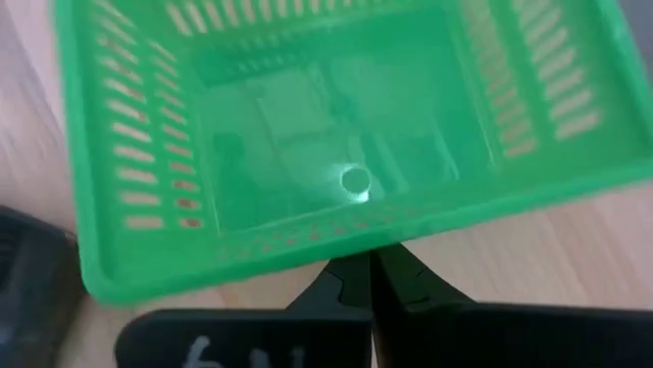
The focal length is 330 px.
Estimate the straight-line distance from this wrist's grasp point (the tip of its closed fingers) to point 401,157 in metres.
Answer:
0.072

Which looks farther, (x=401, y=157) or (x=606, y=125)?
(x=401, y=157)

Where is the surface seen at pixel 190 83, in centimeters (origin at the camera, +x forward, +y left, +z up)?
(16.7, 7.1, 5.2)

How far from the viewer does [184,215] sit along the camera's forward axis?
135 mm

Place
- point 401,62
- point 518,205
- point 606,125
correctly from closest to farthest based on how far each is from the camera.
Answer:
point 518,205, point 606,125, point 401,62

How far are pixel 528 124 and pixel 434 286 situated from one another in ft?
0.349

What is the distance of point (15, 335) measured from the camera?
17.4cm

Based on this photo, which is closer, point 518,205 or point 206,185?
point 518,205

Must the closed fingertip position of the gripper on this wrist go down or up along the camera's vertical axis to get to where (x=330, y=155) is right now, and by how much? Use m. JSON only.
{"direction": "up", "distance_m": 0.034}

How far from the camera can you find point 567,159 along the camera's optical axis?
120 mm

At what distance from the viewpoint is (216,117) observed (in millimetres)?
170

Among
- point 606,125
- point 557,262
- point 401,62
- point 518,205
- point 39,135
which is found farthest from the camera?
point 39,135

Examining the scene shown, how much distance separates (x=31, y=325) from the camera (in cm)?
17.5

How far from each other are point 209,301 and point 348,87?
13.6 centimetres

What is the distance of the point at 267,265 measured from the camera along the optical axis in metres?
0.081

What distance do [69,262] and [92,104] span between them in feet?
0.323

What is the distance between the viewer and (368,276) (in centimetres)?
7.2

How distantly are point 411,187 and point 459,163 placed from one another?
26mm

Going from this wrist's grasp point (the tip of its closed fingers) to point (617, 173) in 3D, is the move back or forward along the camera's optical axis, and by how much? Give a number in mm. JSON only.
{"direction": "back", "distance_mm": 23}

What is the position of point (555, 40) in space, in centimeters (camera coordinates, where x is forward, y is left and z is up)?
(11.6, -7.9, 5.1)

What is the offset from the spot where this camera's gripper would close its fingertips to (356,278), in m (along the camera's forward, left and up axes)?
(-0.037, 0.005, -0.001)

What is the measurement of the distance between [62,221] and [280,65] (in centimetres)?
15.1

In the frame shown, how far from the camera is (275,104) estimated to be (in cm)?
17.3

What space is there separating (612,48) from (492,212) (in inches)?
2.57

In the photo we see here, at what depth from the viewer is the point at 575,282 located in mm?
144

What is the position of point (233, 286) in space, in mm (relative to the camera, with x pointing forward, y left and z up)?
(180, 53, -54)
